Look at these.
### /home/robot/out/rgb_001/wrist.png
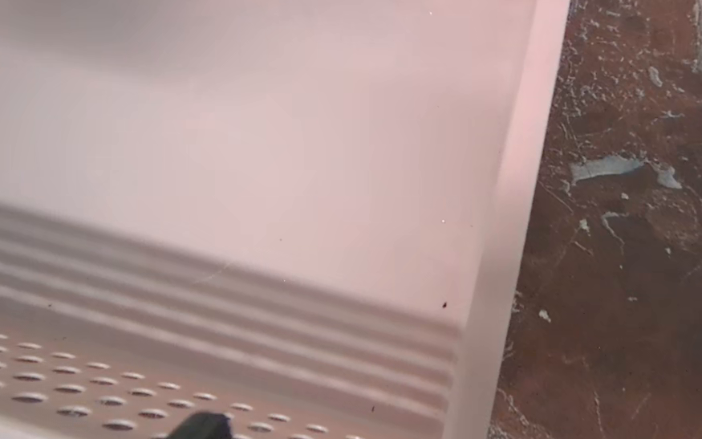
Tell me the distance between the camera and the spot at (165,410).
210 millimeters

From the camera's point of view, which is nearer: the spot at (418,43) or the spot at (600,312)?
the spot at (600,312)

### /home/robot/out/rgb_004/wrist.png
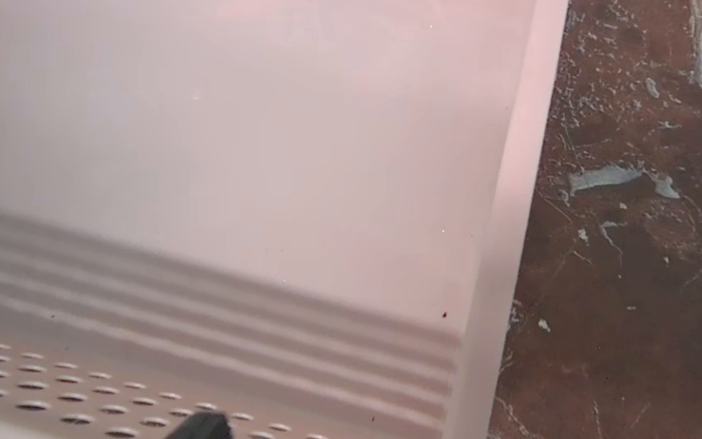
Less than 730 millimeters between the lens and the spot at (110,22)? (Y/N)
Y

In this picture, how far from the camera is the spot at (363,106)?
264 millimeters

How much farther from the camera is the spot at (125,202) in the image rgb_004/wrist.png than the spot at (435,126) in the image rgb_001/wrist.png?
38 millimeters

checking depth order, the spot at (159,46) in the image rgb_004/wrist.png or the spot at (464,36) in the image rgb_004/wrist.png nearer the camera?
the spot at (464,36) in the image rgb_004/wrist.png

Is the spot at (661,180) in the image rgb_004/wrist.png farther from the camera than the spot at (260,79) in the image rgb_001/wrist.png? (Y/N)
N

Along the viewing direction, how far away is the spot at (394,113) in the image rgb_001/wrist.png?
254 millimeters

